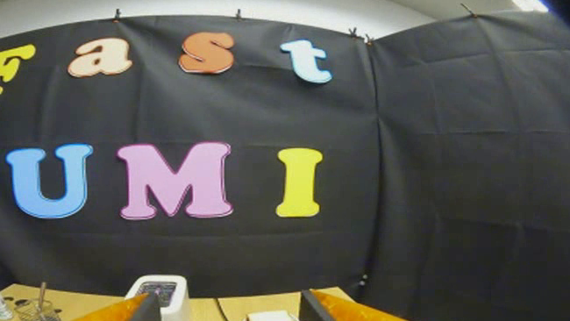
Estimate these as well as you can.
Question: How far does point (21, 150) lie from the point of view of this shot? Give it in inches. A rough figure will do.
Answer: Approximately 22 inches.

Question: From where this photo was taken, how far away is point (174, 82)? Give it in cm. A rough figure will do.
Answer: Its depth is about 77 centimetres.

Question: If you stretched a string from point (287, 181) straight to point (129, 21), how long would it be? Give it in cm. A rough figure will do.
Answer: About 92 centimetres apart.

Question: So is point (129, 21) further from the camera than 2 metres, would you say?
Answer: no

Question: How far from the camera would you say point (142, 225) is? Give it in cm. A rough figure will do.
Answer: 71 centimetres from the camera.

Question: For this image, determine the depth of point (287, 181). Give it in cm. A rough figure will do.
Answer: I'd say 87 centimetres.

